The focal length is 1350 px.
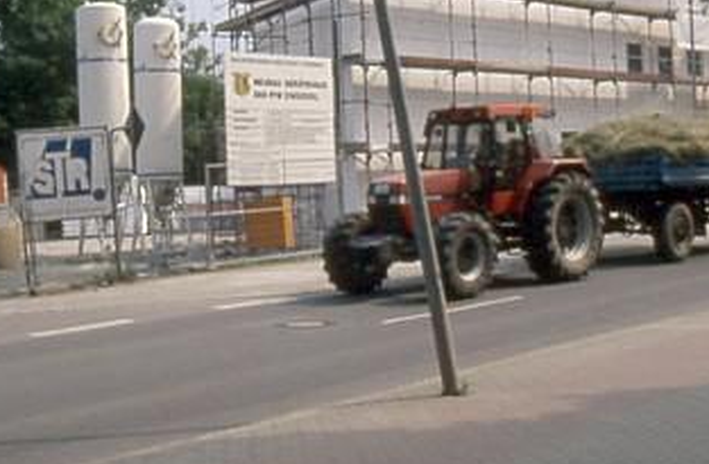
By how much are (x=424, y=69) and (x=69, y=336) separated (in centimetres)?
2208

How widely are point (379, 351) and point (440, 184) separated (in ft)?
20.5

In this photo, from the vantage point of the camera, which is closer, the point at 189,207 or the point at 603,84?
the point at 189,207

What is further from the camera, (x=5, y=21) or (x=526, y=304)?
(x=5, y=21)

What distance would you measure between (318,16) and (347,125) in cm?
352

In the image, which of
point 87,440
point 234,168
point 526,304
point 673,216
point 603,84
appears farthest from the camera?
point 603,84

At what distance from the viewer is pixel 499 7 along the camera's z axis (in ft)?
132

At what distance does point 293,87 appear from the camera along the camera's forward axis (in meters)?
29.5

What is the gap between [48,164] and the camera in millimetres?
25212

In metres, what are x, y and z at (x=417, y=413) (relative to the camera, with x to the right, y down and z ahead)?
(0.45, 1.27, 9.54)

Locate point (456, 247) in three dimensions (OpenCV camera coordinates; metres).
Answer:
(1.37, 0.21, 18.14)

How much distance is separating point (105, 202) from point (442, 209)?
323 inches

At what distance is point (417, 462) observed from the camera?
788cm

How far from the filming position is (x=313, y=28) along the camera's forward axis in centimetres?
3820

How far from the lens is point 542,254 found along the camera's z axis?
20207 millimetres

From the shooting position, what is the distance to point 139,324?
1806 centimetres

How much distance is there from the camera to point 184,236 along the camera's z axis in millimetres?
30531

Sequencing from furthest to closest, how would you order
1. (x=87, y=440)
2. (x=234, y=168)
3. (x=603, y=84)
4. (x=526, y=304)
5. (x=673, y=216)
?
(x=603, y=84), (x=234, y=168), (x=673, y=216), (x=526, y=304), (x=87, y=440)

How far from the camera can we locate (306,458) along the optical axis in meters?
8.17

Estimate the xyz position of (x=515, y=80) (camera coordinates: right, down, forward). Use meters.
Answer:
(4.92, -4.64, 41.07)

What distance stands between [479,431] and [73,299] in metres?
15.0

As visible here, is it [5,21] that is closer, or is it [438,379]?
[438,379]

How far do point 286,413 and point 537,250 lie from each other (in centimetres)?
1035
